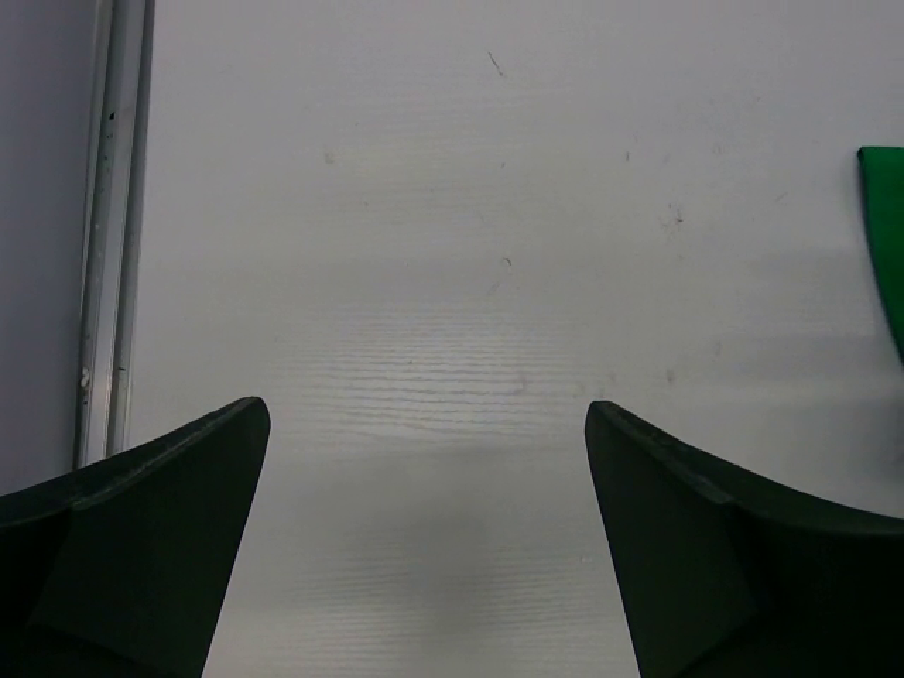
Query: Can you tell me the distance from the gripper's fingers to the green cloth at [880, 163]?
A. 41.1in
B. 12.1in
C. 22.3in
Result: B
